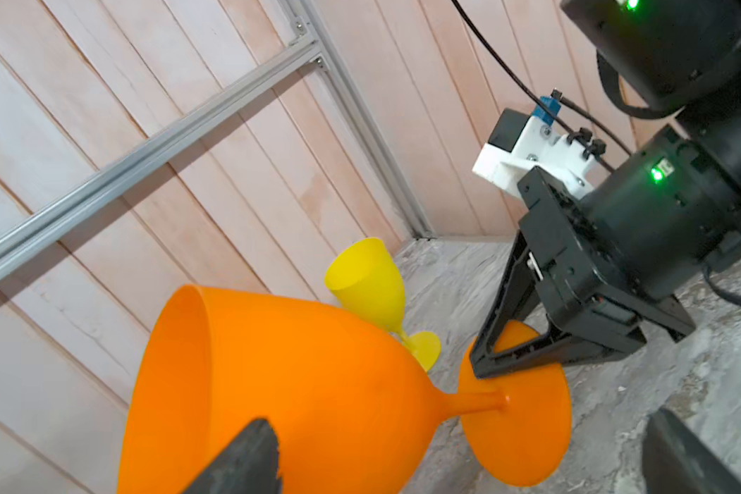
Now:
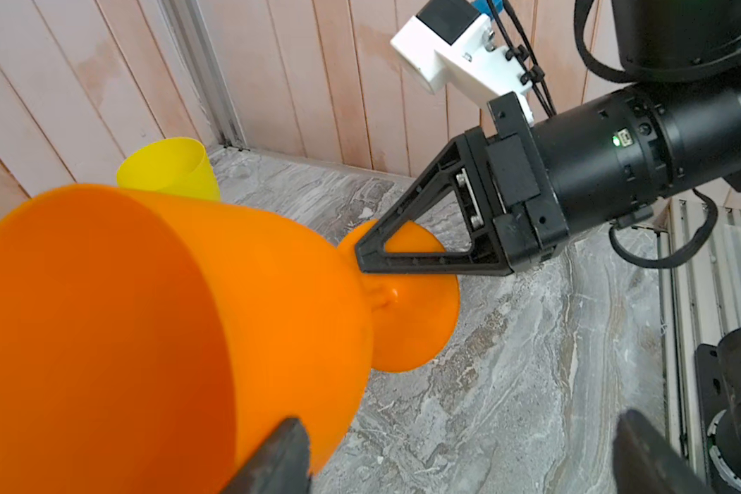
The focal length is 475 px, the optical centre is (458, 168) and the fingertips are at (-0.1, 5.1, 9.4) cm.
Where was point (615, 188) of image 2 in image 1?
[682, 226]
